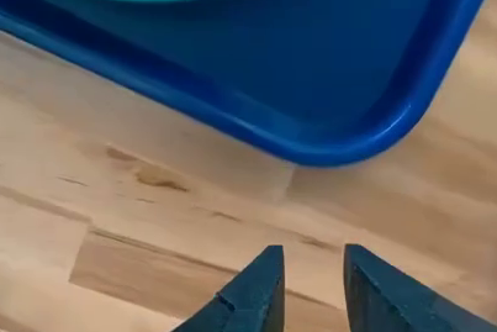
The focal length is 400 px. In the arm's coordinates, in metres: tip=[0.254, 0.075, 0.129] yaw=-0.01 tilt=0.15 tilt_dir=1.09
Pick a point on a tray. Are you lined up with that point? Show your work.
Tray: at (301, 59)
Where the gripper would land: (280, 170)
Offset right in the image ≈ 0.011 m
Offset up in the image ≈ 0.066 m
Image right, in the arm's axes = (cos(yaw), sin(yaw)) = (cos(-0.01), sin(-0.01)) = (1.000, -0.010)
Image up, in the arm's axes = (-sin(yaw), cos(yaw)) = (0.010, 1.000)
Move = offset right × image right + offset up × image up = 0.011 × (1.000, -0.010) + 0.066 × (0.010, 1.000) = (0.012, 0.066) m
Goal = tip + move = (0.254, 0.075) + (0.012, 0.066) = (0.266, 0.141) m
Length of the move = √(0.012² + 0.066²) = 0.067 m
Lined up (within 0.02 m)? 0.067 ≥ 0.02, so no
